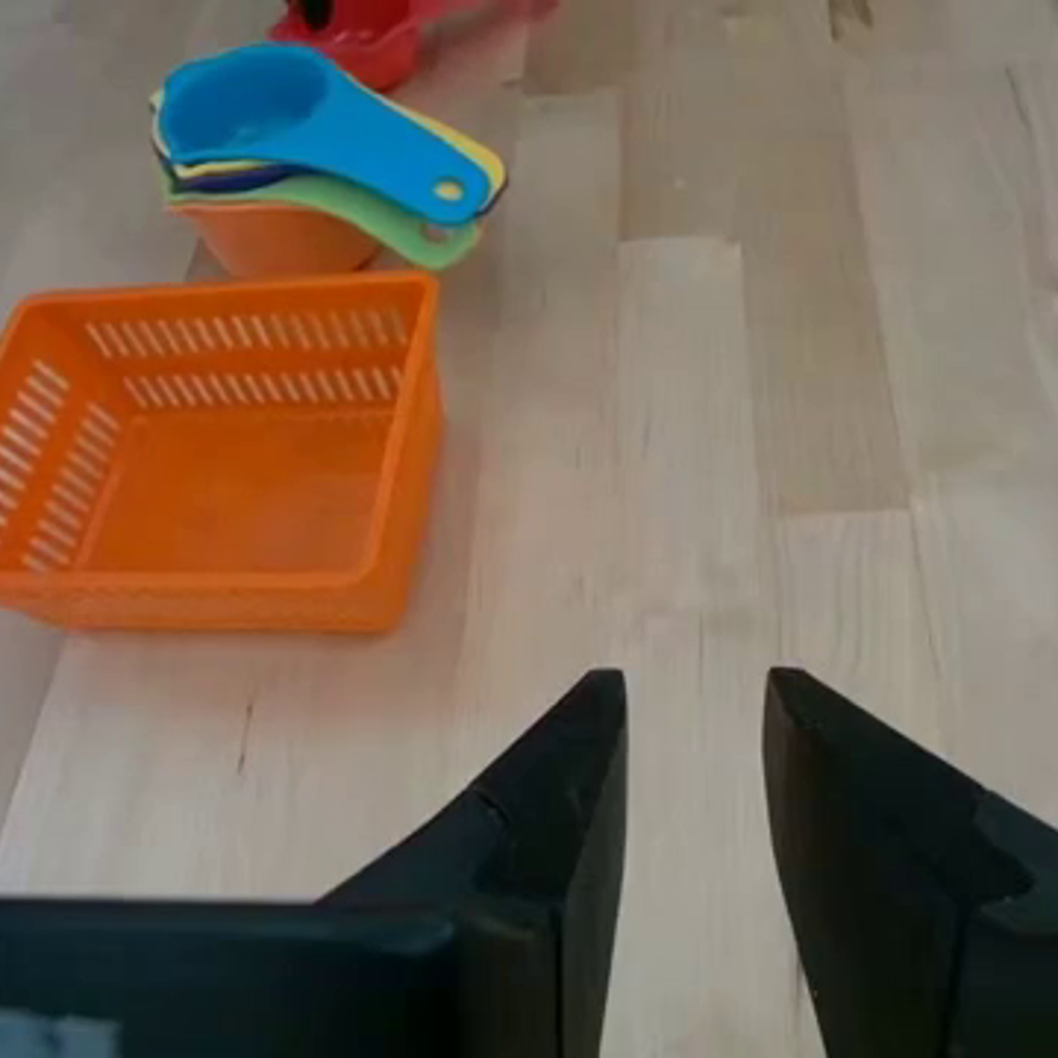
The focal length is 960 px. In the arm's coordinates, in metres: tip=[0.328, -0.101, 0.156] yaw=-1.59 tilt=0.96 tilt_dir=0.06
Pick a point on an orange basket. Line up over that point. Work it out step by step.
Orange basket: pixel (177, 483)
Where the gripper would land: (715, 975)
Offset right in the picture ~ -0.184 m
Offset up in the picture ~ 0.168 m
Picture right, in the arm's axes = (cos(yaw), sin(yaw)) = (cos(-1.59), sin(-1.59)) = (-0.019, -1.000)
Picture up, in the arm's axes = (-sin(yaw), cos(yaw)) = (1.000, -0.019)
Move = offset right * picture right + offset up * picture up = -0.184 * (-0.019, -1.000) + 0.168 * (1.000, -0.019) = (0.171, 0.181) m
New position = tip + move = (0.328, -0.101) + (0.171, 0.181) = (0.499, 0.080) m
Distance to move = sqrt(0.171**2 + 0.181**2) = 0.249 m
Lined up before moving (within 0.02 m)? 0.249 >= 0.02, so no
